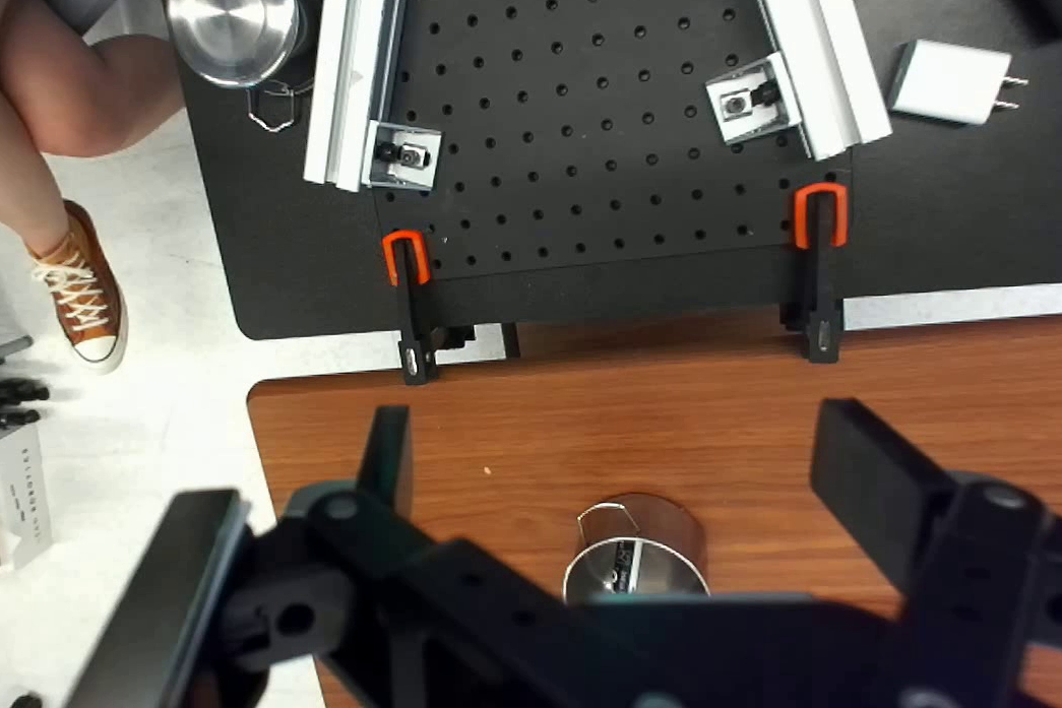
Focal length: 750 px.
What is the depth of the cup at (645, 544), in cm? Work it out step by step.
True size ~ 9.1 cm
Opposite edges: (576, 549), (705, 540)
Size in pixels = sqrt((705 - 576)**2 + (549 - 540)**2) = 129 px
Distance from the camera = focal length * true size / size in pixels = 750 * 9.1 / 129 = 52.9 cm
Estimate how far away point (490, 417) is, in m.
0.55
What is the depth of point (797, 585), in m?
0.53
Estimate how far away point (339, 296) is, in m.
0.58
